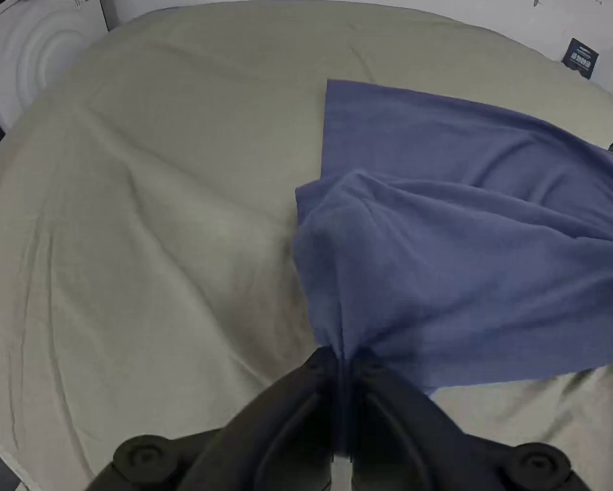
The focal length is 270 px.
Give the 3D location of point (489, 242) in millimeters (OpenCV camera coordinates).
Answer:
(135, -2, 172)

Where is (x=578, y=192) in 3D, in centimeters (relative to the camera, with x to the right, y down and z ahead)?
(30.0, -5.8, 19.6)

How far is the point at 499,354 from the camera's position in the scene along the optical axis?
0.461 ft

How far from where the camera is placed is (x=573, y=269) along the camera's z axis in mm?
155

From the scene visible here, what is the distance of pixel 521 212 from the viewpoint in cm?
18.1

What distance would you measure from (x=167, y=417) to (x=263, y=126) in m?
0.248

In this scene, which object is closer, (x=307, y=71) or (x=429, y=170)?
(x=429, y=170)

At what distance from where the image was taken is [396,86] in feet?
0.944

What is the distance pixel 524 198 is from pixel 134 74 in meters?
0.577

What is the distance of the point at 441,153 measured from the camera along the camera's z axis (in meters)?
0.220

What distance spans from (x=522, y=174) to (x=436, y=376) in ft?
0.709

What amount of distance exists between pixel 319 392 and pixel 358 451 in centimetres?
3.0

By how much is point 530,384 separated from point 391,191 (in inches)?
6.90

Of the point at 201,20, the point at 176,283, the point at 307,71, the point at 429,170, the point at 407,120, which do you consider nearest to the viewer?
the point at 176,283

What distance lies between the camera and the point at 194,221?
0.196 meters

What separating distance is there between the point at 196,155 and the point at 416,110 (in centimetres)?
22.9

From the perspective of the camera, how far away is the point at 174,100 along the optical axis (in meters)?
0.283

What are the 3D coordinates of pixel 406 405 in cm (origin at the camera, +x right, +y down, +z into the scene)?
(2.7, 4.6, 6.6)

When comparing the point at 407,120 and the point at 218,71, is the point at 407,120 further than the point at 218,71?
No

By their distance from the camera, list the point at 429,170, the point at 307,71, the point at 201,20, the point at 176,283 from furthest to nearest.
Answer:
the point at 201,20 → the point at 307,71 → the point at 429,170 → the point at 176,283

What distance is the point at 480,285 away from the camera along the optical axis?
6.27 inches

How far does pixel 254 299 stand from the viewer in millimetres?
168
